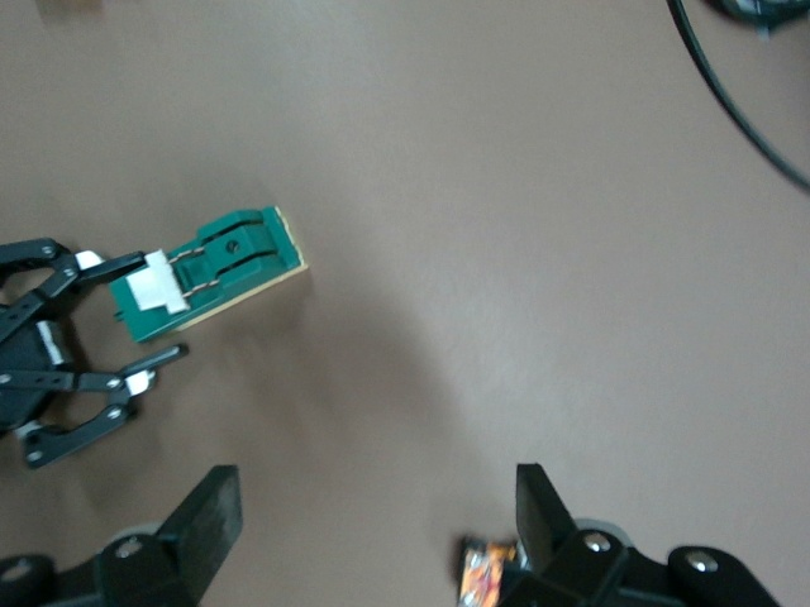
Which side of the image would the small orange-and-black button at <486, 569> move toward on its way to the switch at <209, 275>, the left or the right? Answer in JSON.
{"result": "left"}
Take the switch at <209, 275> as the reference point: in the frame, is the small orange-and-black button at <486, 569> up or down from it? Answer in JSON.
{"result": "down"}
